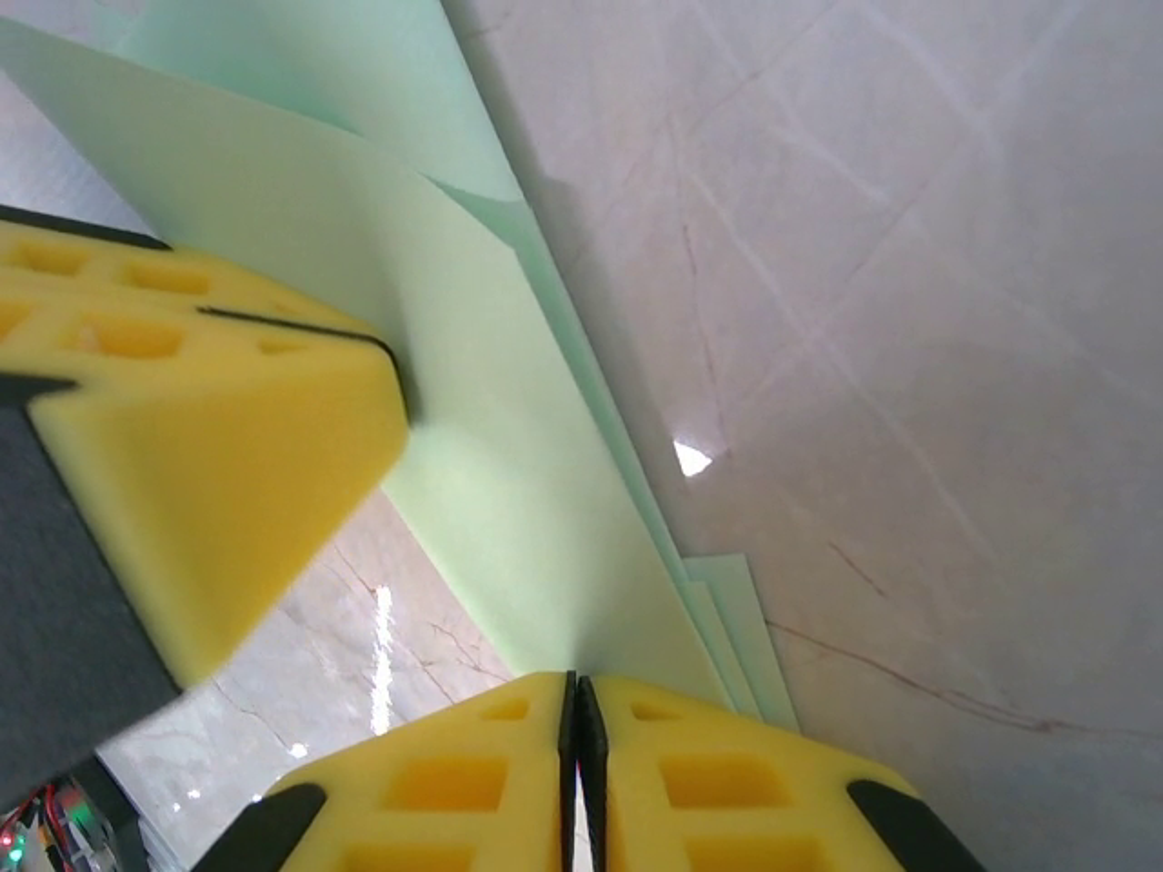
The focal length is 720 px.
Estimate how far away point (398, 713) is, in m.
0.128
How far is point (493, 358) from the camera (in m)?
0.081
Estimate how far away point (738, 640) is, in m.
0.075
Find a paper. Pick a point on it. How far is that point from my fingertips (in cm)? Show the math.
Where the fingertips would meet: at (584, 707), depth ≈ 9.3 cm
Paper: at (511, 491), depth ≈ 8.6 cm
Ahead = object depth − fingertip depth = 8.6 − 9.3 = -0.7 cm
Right of the fingertips ≈ -0.9 cm
Down from the fingertips ≈ -2.9 cm
Straight-line distance = √(ahead² + right² + down²) = √((-0.7)² + (-0.9)² + (-2.9)²) = 3.1 cm
